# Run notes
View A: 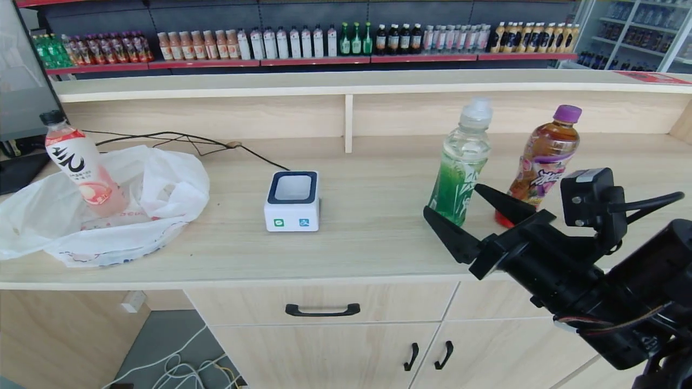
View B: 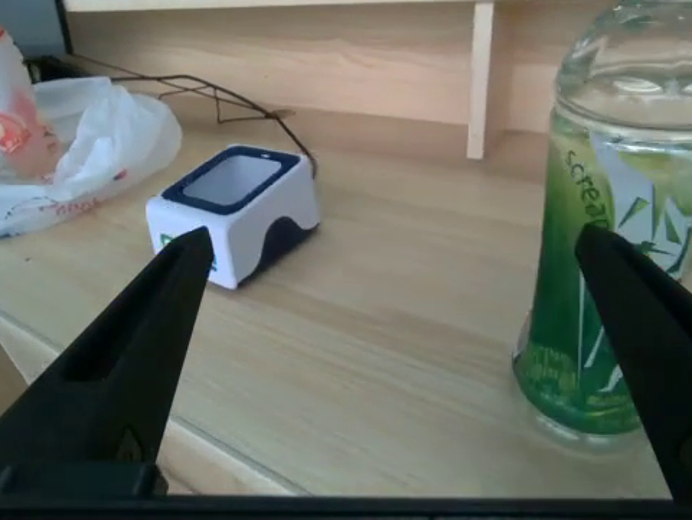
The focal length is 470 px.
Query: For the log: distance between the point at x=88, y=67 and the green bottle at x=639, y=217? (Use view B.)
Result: ~113.4 cm.
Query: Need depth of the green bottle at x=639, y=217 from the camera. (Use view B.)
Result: ~15.1 cm.
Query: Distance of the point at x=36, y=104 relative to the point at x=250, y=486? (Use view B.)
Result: ~59.0 cm.
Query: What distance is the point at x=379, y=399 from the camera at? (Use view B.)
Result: ~27.5 cm.
